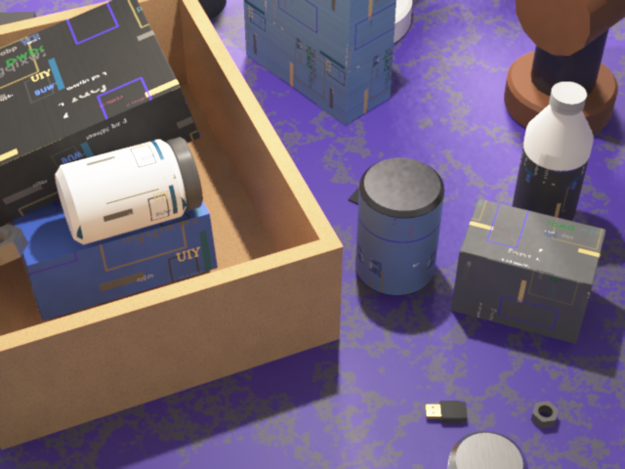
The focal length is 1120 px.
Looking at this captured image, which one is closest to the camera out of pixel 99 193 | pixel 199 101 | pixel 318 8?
pixel 99 193

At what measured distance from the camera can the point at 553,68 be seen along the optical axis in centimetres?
114.5

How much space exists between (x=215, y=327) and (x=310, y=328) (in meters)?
0.093

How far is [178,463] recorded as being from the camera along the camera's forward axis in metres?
0.906

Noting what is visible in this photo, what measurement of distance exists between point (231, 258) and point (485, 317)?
9.51 inches

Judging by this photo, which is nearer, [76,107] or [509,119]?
[76,107]

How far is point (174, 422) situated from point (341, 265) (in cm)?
19.1

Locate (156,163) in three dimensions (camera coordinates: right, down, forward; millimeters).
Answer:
(-130, -59, 939)

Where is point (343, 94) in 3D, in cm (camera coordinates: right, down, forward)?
(3.2, -14.5, 116.3)

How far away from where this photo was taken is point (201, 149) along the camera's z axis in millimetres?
1158

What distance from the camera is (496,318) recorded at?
3.289 ft

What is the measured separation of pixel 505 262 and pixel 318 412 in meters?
0.202

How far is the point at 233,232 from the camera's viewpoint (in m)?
1.079

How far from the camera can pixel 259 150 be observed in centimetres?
101.8

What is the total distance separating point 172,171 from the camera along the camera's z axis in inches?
37.01

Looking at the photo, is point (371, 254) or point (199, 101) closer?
point (371, 254)

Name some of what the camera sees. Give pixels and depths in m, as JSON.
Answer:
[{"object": "bottle", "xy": [555, 155], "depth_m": 0.993}]

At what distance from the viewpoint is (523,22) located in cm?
112.1
